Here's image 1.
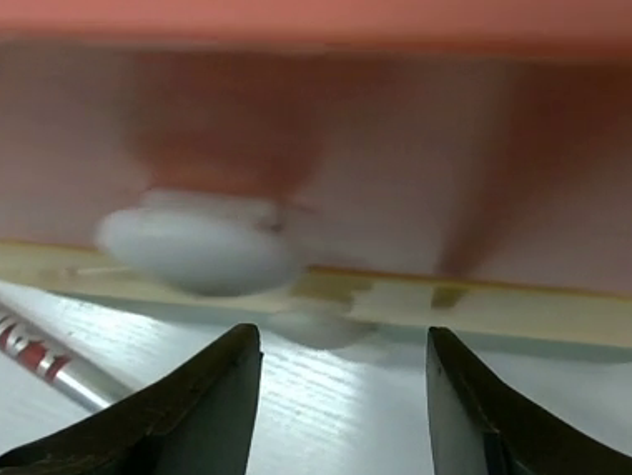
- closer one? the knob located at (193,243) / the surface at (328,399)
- the knob located at (193,243)
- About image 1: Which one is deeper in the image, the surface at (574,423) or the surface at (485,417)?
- the surface at (574,423)
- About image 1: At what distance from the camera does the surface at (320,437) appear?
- 0.243 meters
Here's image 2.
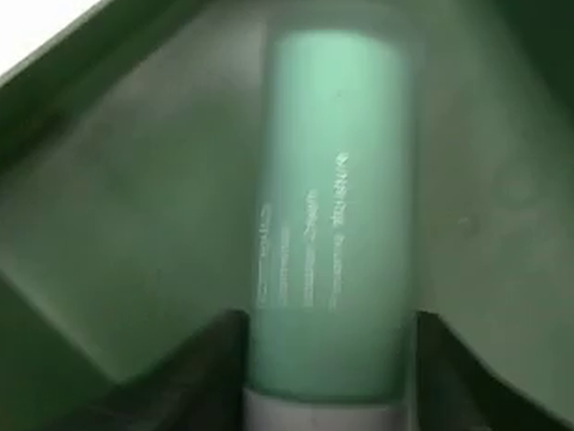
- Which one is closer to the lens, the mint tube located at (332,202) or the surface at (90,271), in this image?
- the mint tube located at (332,202)
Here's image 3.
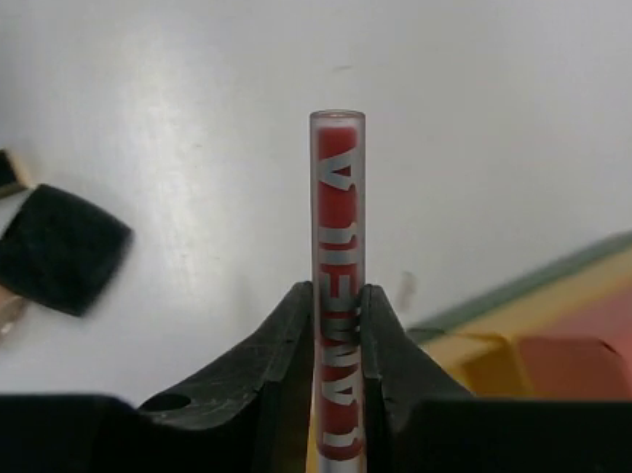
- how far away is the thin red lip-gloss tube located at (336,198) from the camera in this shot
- 0.133 meters
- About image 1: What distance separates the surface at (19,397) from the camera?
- 0.268 meters
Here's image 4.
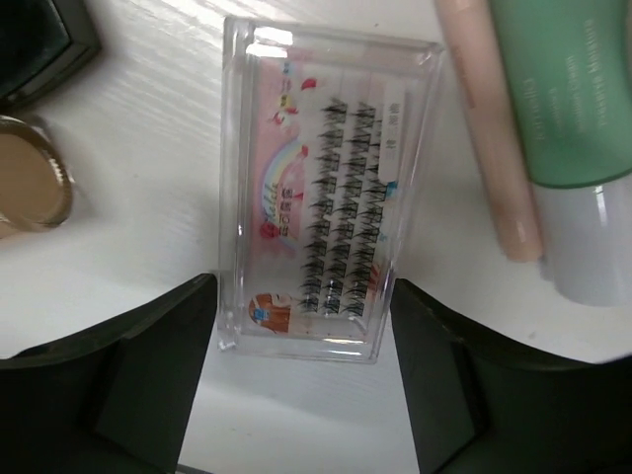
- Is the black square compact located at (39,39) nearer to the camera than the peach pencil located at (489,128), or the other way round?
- the black square compact
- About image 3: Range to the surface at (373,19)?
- 0.440 meters
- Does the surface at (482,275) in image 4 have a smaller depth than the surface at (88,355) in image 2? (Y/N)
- Y
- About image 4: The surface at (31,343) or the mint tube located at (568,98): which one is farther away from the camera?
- the surface at (31,343)
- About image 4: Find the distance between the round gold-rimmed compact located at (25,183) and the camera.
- 0.114 meters
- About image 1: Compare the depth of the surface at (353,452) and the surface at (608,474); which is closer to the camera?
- the surface at (608,474)
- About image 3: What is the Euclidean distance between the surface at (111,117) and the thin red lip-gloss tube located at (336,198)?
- 0.301 meters
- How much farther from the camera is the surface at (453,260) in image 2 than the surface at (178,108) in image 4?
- 0.067 meters
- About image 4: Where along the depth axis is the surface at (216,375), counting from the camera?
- 0.169 meters
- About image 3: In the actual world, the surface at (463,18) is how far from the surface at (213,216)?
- 0.260 meters
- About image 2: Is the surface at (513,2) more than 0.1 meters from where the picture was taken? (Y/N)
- Y
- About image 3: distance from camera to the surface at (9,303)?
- 0.340 meters
